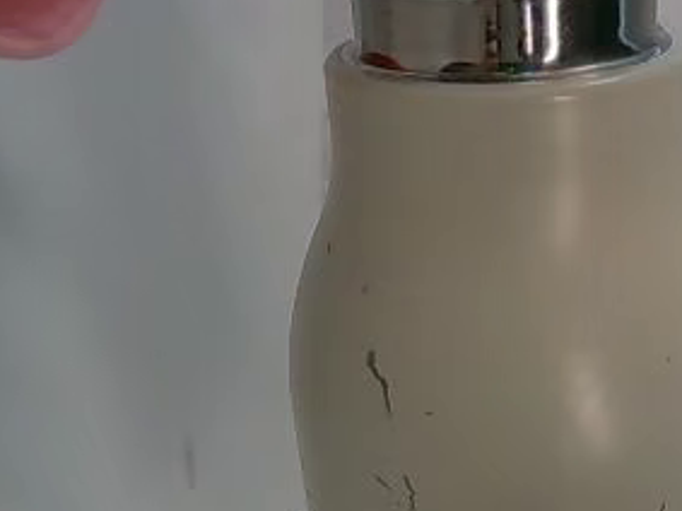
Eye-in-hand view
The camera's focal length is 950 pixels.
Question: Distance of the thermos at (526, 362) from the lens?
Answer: roughly 0.117 metres

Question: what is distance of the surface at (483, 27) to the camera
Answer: roughly 0.110 metres

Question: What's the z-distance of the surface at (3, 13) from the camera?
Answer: roughly 0.146 metres

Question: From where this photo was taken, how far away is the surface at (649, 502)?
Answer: roughly 0.125 metres

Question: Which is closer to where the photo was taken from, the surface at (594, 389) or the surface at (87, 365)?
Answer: the surface at (594, 389)

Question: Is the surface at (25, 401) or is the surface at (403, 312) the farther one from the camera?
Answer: the surface at (25, 401)

